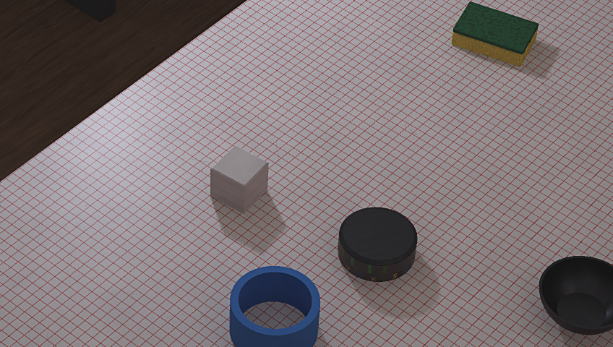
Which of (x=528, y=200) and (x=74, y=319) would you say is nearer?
(x=74, y=319)

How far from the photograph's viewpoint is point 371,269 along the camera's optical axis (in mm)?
1842

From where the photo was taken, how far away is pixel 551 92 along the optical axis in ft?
6.837

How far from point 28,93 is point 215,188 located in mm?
1228

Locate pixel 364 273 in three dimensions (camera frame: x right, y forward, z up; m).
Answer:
(0.062, 1.850, -0.107)

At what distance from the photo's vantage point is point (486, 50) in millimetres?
2115

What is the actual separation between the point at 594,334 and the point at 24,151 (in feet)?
4.682

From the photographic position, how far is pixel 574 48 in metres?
2.142

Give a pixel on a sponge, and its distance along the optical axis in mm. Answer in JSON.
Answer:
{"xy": [494, 34], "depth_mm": 2112}

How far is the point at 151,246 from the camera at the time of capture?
1882 mm

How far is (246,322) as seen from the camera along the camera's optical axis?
1.752 metres

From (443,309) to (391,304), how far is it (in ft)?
0.182

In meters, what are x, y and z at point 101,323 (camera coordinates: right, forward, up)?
(-0.214, 1.804, -0.157)

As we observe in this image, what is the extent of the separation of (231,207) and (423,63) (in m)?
0.340

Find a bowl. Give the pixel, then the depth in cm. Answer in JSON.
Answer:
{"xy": [579, 294], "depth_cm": 185.6}

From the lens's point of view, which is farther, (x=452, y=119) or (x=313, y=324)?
(x=452, y=119)

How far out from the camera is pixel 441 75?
2095 millimetres

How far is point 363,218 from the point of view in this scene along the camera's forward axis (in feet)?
6.158

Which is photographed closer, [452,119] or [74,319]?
[74,319]
